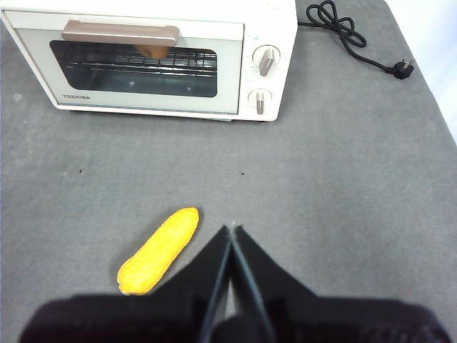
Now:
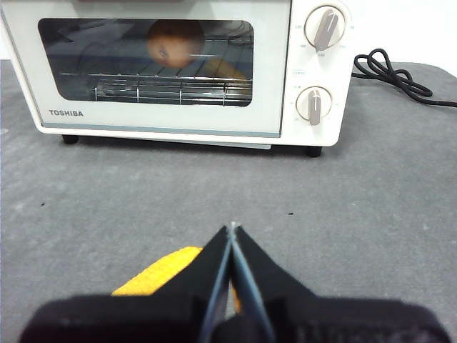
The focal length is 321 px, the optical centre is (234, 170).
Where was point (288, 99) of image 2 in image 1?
[242, 95]
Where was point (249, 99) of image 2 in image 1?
[215, 93]
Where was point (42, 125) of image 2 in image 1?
[57, 103]
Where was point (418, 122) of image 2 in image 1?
[345, 81]
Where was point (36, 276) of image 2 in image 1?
[96, 223]
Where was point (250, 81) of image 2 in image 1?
[215, 82]
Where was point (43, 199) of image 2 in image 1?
[79, 167]
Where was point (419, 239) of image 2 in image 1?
[313, 189]
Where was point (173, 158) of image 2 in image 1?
[160, 125]
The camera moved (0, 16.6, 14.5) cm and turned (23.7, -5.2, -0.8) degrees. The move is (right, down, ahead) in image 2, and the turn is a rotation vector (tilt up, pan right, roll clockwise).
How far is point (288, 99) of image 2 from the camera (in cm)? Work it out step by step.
Same point in image 1: (242, 95)
Lens distortion: small
Corrected for the turn = (242, 95) rotated by (-23.7, 5.2, 0.8) degrees = (272, 230)
Parallax in y = 230 - 99 = 131 px
Pixels from centre = 230 - 170 = 60 px
Depth = (focal length · move down - pixels from centre · move ahead) / parallax = (321 · 16.6 - 60 · 14.5) / 131 = (5328.6 - 870) / 131 = 4458.6 / 131 = 34.0 cm
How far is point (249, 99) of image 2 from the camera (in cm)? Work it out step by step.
Same point in image 1: (215, 93)
Lens distortion: small
Corrected for the turn = (215, 93) rotated by (-23.7, 5.2, 0.8) degrees = (245, 228)
Parallax in y = 228 - 99 = 129 px
Pixels from centre = 228 - 170 = 58 px
Depth = (focal length · move down - pixels from centre · move ahead) / parallax = (321 · 16.6 - 58 · 14.5) / 129 = (5328.6 - 841) / 129 = 4487.6 / 129 = 34.8 cm
